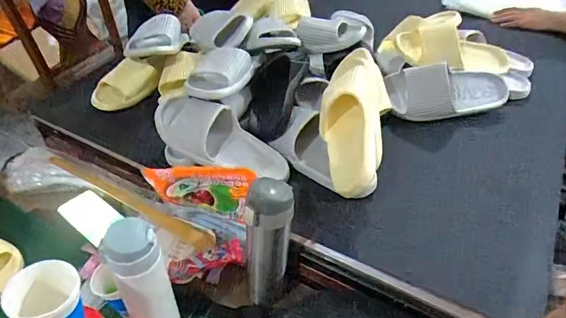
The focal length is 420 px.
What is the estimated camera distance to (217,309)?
2.245 feet

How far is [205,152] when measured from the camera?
72.9 cm

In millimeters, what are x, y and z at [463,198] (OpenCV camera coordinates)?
(528, 115, 1238)

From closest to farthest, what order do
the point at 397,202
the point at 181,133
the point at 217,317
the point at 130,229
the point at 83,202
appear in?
1. the point at 130,229
2. the point at 217,317
3. the point at 181,133
4. the point at 83,202
5. the point at 397,202

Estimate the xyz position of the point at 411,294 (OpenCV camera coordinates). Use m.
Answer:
(0.184, 0.194, 0.607)

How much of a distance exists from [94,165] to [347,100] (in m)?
0.53

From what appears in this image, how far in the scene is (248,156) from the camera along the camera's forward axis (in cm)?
75.3

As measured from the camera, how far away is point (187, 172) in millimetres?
612

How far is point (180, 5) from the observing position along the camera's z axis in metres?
1.10

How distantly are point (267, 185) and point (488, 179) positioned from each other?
912 mm

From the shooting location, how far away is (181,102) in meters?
0.75

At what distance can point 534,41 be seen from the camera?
1.21 m

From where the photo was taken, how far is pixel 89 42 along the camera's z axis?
1751 millimetres

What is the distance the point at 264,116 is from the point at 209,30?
236mm

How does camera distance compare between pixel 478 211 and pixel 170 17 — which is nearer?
pixel 170 17

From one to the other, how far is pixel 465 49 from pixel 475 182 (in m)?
0.45

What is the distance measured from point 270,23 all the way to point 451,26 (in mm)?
472

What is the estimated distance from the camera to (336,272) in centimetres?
65.9

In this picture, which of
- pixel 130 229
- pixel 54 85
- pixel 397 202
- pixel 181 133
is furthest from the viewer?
pixel 54 85

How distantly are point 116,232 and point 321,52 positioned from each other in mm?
611

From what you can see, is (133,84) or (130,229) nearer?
(130,229)

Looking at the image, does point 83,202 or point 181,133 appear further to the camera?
point 83,202

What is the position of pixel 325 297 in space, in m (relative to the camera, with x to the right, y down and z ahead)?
(0.067, 0.218, 0.666)
